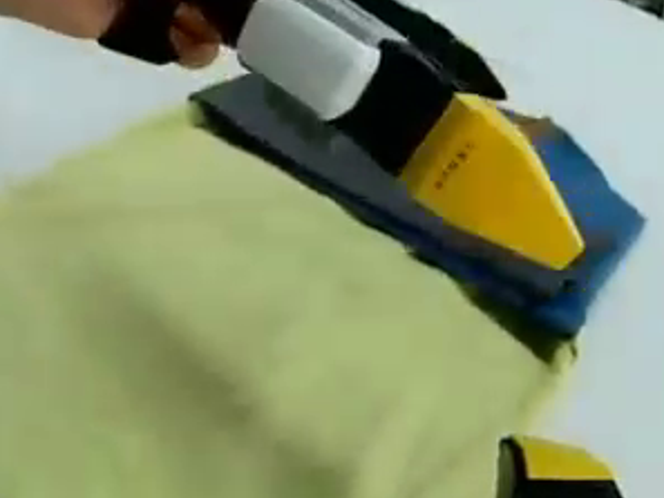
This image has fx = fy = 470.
estimated depth of the yellow-and-blue garment at (215, 382) - 20.0 cm
viewer distance to the spot at pixel (215, 360) - 20.7 cm
farther item, the spot at pixel (269, 405) vs the spot at pixel (508, 202) - the spot at pixel (269, 405)
distance camera to the spot at pixel (568, 365) - 21.0 cm
